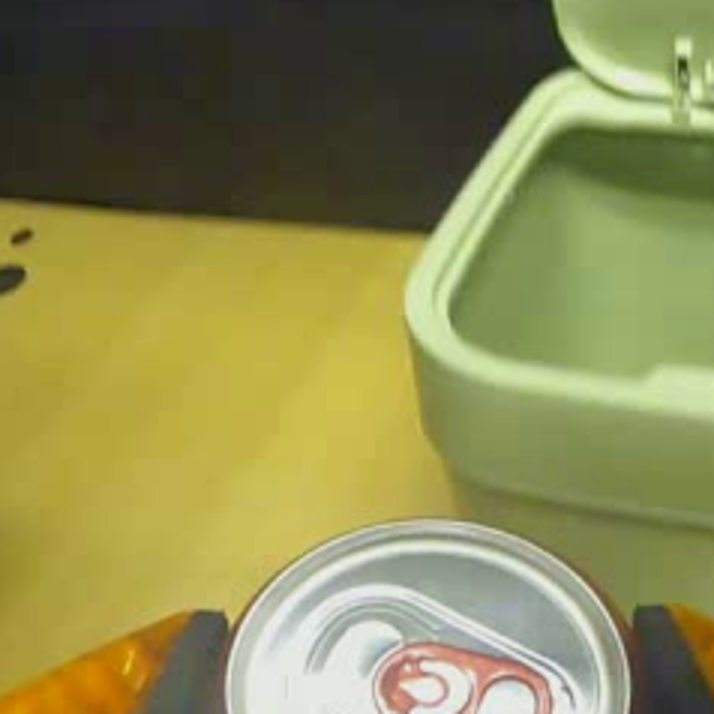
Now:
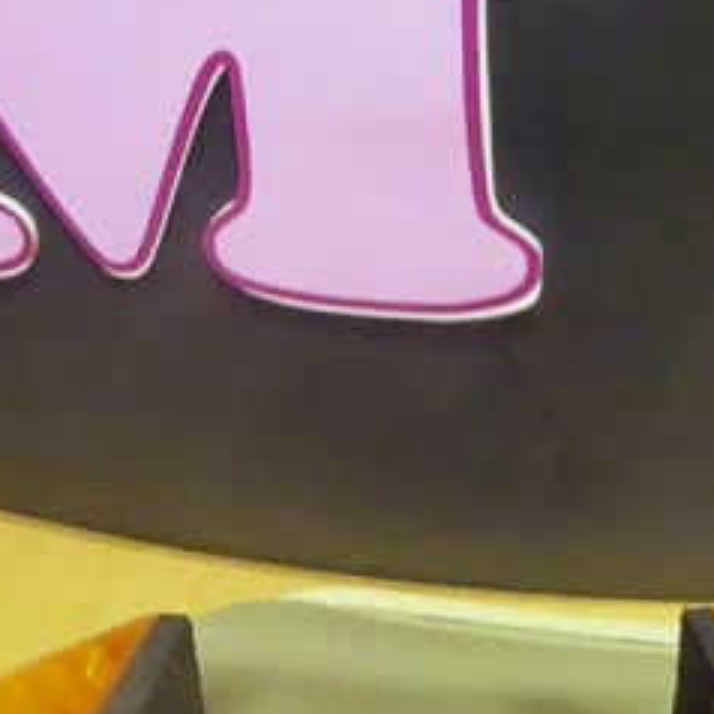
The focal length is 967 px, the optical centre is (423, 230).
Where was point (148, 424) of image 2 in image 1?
[430, 73]
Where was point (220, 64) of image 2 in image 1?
out of view
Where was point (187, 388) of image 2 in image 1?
[470, 25]
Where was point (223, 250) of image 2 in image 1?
out of view
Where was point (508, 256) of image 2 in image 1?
out of view
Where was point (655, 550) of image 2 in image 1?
out of view
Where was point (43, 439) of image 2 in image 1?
[327, 111]
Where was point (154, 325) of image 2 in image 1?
out of view
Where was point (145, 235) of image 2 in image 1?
out of view
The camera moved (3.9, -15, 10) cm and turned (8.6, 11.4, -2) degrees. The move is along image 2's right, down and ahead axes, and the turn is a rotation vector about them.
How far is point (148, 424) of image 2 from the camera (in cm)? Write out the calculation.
In image 1: (430, 73)
Lens distortion: too large to triangulate
Depth: about 52.6 cm
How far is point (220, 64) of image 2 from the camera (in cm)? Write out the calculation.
In image 1: out of view, so can't triangulate
Depth: about 36.5 cm
